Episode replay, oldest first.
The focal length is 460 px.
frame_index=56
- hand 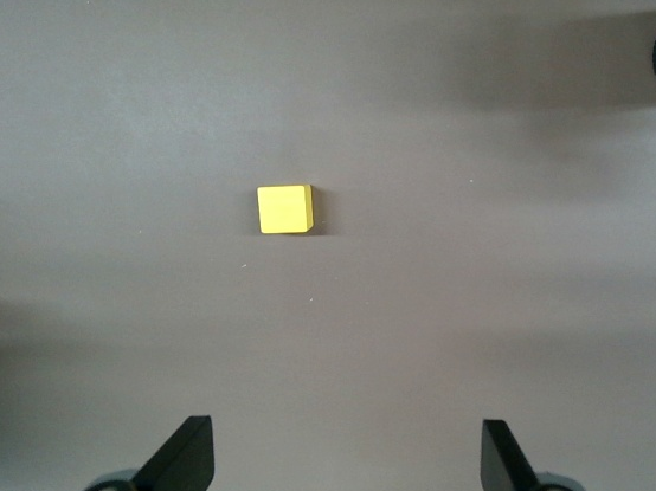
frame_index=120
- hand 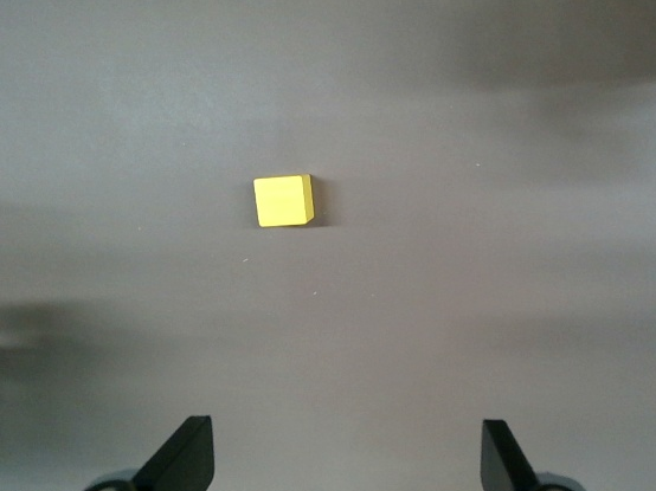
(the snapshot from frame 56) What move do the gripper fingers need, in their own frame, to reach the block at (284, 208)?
0.088 meters to the left, then 0.081 meters up, then 0.330 meters forward
